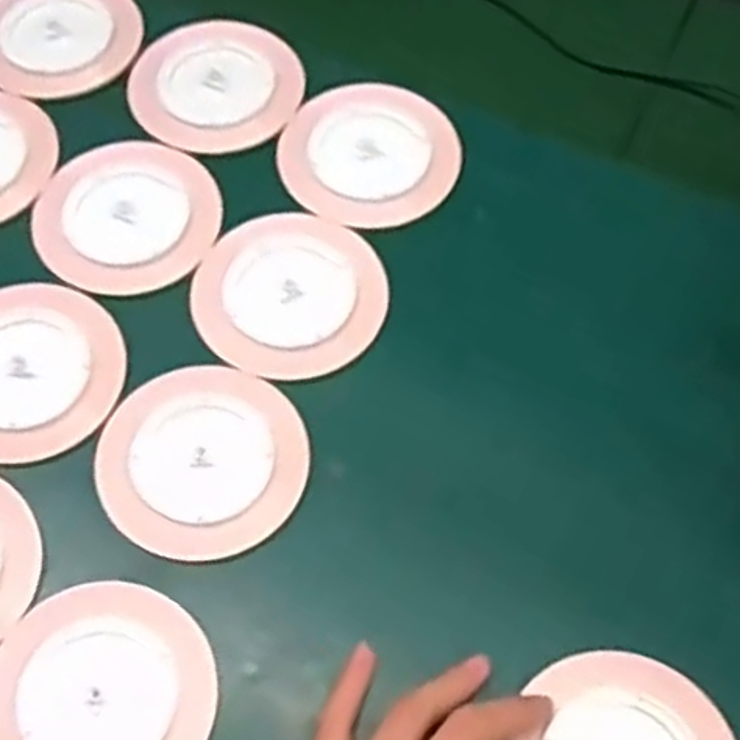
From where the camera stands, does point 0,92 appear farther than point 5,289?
Yes

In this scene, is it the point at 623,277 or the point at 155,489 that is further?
the point at 623,277

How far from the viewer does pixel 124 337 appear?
1.698 feet

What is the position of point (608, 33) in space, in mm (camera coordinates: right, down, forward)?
(151, -213, 658)

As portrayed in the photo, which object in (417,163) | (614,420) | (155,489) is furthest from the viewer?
(417,163)

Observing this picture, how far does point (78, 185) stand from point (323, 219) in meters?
0.14

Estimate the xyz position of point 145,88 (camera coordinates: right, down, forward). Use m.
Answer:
(-0.133, -0.166, 0.603)

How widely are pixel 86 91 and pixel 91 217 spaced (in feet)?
0.32

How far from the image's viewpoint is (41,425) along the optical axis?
0.50 m

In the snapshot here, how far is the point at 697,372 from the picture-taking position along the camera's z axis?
520 millimetres

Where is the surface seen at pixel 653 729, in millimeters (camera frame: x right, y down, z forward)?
(122, 155, 425)

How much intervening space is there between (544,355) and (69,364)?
0.806ft

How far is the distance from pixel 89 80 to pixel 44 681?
1.170 feet

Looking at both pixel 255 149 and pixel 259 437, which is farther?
pixel 255 149

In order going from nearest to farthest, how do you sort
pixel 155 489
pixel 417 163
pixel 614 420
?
1. pixel 155 489
2. pixel 614 420
3. pixel 417 163

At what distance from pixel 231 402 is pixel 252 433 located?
20 millimetres

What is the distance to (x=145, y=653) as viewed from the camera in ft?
1.44

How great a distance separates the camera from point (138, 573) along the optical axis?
0.46 meters

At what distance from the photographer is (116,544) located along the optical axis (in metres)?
0.47

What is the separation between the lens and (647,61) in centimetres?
64.5

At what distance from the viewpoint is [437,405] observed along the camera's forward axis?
51.7 centimetres

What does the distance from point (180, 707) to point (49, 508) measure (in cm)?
11.9

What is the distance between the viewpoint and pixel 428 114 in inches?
22.97
